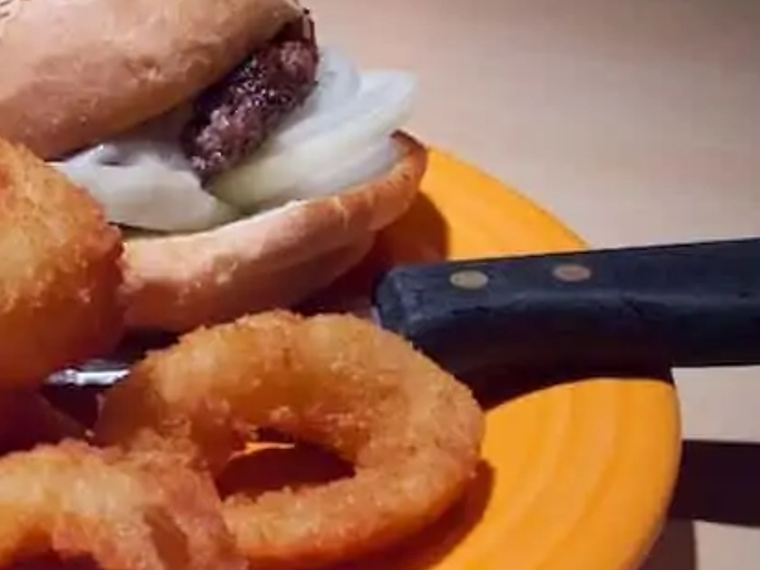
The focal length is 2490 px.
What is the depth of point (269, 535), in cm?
43.6
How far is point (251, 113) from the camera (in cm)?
54.9
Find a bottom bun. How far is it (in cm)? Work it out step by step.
Position in the image: (265, 252)
Edges: (126, 311), (424, 179)
Size in the image = √((424 - 126)² + (311 - 179)²) = 326 px
Real size ≈ 6.9 cm
Distance = focal length × real size / size in the image = 2490 × 6.9 / 326 = 52.7 cm
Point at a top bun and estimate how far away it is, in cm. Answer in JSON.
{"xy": [87, 28], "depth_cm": 54.1}
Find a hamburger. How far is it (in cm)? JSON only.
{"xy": [172, 105], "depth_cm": 54.8}
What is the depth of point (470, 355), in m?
0.49
